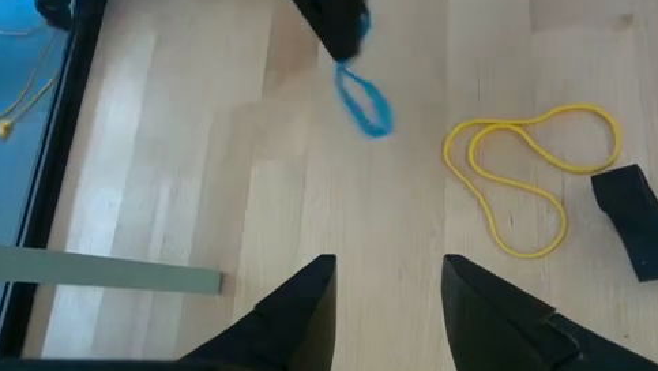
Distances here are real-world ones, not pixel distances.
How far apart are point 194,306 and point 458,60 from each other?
0.238m

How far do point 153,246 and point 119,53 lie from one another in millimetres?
221

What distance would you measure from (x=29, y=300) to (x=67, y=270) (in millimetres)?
252

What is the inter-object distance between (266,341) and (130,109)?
0.405m

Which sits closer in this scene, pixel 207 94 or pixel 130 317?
pixel 130 317

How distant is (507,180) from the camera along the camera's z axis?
22.4 cm

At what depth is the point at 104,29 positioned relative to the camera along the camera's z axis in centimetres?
48.3

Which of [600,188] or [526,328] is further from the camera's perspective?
[600,188]

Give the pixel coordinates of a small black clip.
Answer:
(645, 221)

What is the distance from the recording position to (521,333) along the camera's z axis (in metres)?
0.065

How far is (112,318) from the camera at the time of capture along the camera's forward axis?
349mm

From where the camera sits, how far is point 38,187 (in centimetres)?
42.8

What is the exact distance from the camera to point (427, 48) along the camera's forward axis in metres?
0.272

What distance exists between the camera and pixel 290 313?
0.239ft

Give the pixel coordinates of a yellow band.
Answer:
[519,188]

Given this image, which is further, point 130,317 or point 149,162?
point 149,162

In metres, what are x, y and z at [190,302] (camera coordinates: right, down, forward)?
(-0.098, 0.082, 0.313)

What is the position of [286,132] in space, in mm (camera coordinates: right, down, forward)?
(-29, -36, 311)

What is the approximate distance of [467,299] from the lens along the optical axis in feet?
0.279
